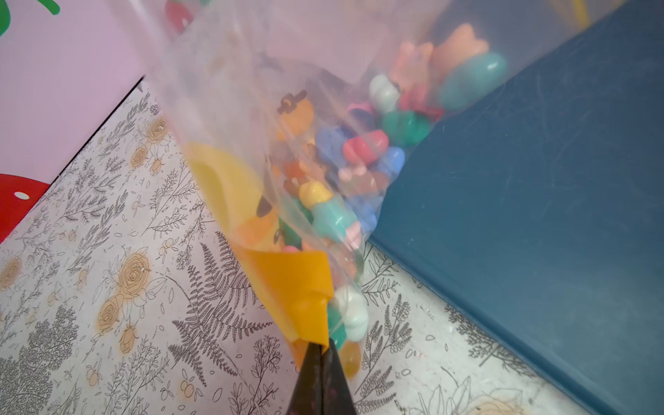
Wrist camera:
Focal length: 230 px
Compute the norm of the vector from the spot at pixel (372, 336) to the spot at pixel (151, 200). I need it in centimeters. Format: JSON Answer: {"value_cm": 26.1}
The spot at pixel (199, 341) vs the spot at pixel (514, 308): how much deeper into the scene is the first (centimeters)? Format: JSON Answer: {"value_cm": 6.1}
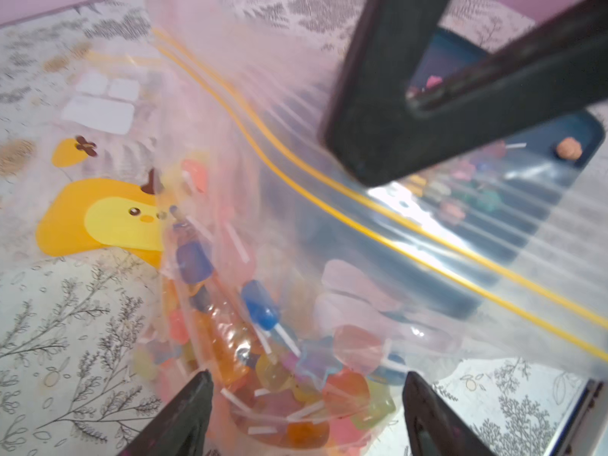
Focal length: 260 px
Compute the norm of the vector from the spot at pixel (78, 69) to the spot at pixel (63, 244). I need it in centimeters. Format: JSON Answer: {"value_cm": 24.6}
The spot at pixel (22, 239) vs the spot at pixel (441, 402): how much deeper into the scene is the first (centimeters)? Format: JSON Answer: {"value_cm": 15.2}
